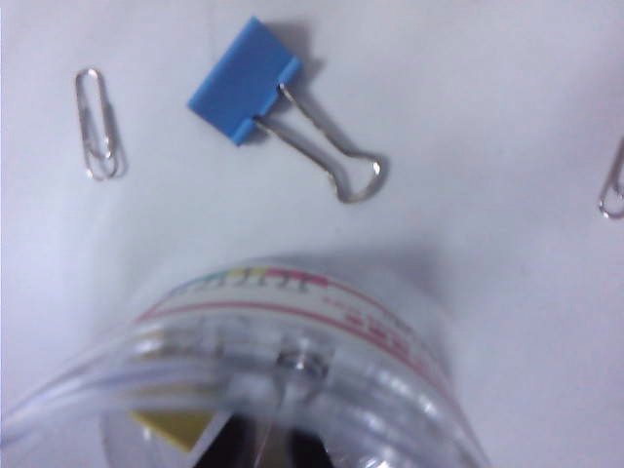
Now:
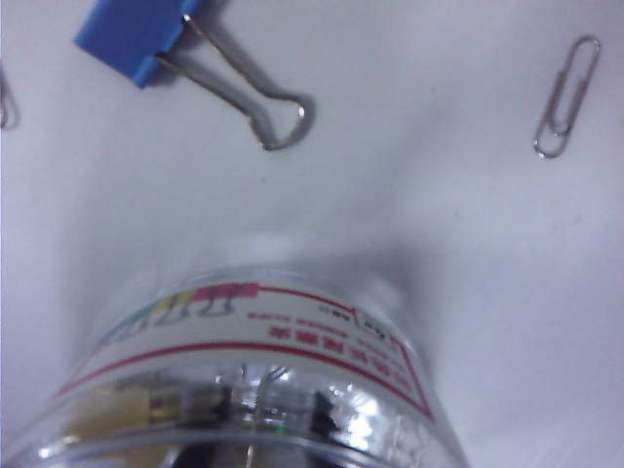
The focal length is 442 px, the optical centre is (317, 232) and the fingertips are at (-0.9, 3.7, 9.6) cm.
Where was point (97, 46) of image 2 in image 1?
[205, 109]
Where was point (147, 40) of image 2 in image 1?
[247, 105]
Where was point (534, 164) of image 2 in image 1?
[599, 224]
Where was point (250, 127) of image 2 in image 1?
[329, 182]
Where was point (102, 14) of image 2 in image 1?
[213, 83]
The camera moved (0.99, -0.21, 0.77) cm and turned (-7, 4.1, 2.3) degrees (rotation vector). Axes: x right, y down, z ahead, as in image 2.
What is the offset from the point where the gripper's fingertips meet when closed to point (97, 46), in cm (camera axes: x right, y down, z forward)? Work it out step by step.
In image 1: (205, 109)
Lens distortion: small
Corrected for the turn = (205, 109) rotated by (7, -4.1, -2.3) degrees = (159, 51)
Parallax in x = 159 − 97 = 62 px
Pixels from centre = 159 − 317 = -158 px
Depth = (focal length × move right − pixels from centre × move ahead) / parallax = (442 × 0.99 − (-158) × 0.77) / 62 = (437.58 − (-121.66)) / 62 = 559.24 / 62 = 9.0 cm
Right of the camera = (x − centre x) × depth / focal length = (97 − 317) × 9.0 / 442 = -4.5 cm
Down from the camera = (y − centre y) × depth / focal length = (46 − 232) × 9.0 / 442 = -3.8 cm
From the fingertips = (right, down, depth) − fingertips = (-4.5, -3.8, 9.0) − (-0.9, 3.7, 9.6) = (-3.6, -7.5, -0.6) cm
Would the fingertips close on that exact spot? no
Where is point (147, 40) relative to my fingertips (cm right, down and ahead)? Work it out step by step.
In image 1: (247, 105)
Lens distortion: small
Corrected for the turn = (247, 105) rotated by (7, -4.1, -2.3) degrees = (204, 45)
Parallax in x = 204 − 147 = 57 px
Pixels from centre = 204 − 317 = -113 px
Depth = (focal length × move right − pixels from centre × move ahead) / parallax = (442 × 0.99 − (-113) × 0.77) / 57 = (437.58 − (-87.01)) / 57 = 524.59 / 57 = 9.2 cm
Right of the camera = (x − centre x) × depth / focal length = (147 − 317) × 9.2 / 442 = -3.5 cm
Down from the camera = (y − centre y) × depth / focal length = (40 − 232) × 9.2 / 442 = -4.0 cm
From the fingertips = (right, down, depth) − fingertips = (-3.5, -4.0, 9.2) − (-0.9, 3.7, 9.6) = (-2.6, -7.7, -0.4) cm
Would the fingertips close on that exact spot? no
